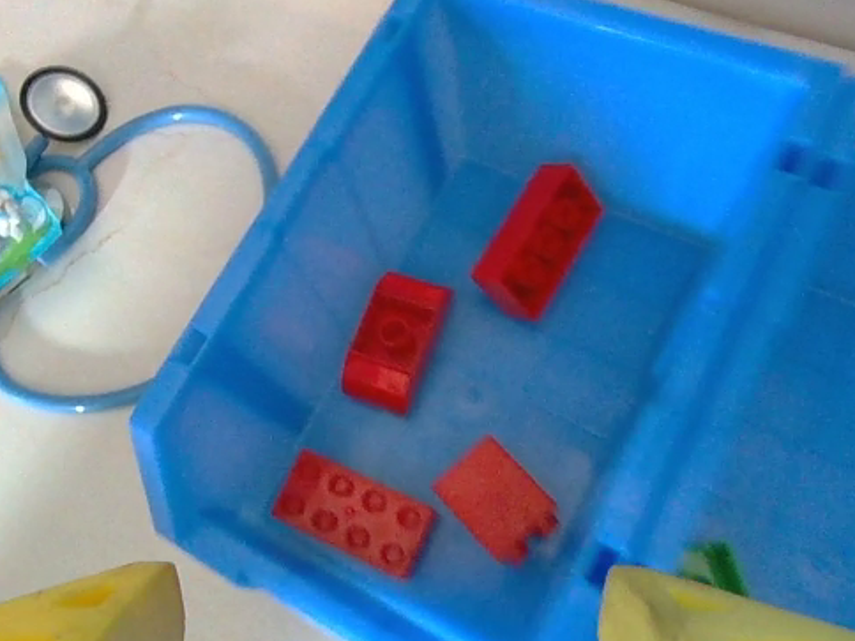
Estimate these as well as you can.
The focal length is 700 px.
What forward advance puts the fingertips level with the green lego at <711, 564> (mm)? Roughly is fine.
126 millimeters
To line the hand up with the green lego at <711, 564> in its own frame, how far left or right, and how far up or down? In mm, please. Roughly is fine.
119 millimeters right and 114 millimeters down
